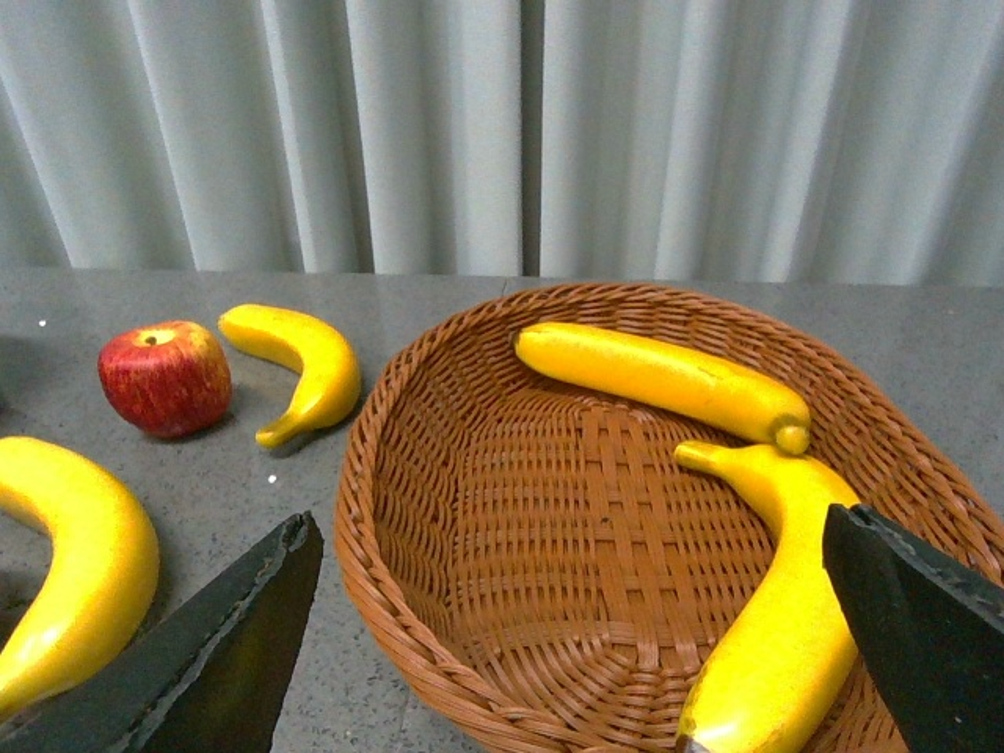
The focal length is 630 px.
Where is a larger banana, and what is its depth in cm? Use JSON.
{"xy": [692, 383], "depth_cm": 36.1}
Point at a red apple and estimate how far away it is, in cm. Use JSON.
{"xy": [165, 372], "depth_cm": 36.1}
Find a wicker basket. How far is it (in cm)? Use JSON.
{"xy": [549, 576], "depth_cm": 28.2}
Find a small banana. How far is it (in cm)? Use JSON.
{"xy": [88, 607], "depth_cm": 23.9}
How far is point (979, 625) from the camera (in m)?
0.072
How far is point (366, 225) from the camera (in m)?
0.657
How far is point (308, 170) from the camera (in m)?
0.607
